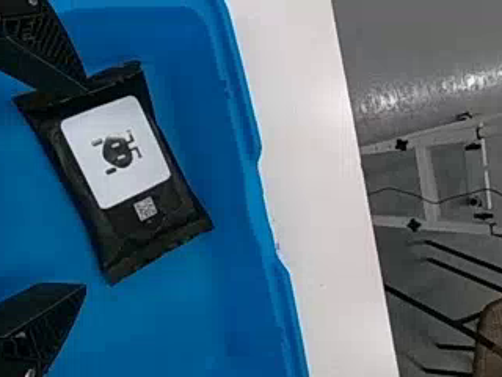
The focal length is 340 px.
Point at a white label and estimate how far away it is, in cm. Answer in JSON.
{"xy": [110, 137], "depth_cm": 23.9}
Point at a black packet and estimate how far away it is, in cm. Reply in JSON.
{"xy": [141, 223], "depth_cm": 24.9}
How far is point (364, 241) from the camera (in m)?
0.39
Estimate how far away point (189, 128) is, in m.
0.27
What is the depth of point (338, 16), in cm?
146.5
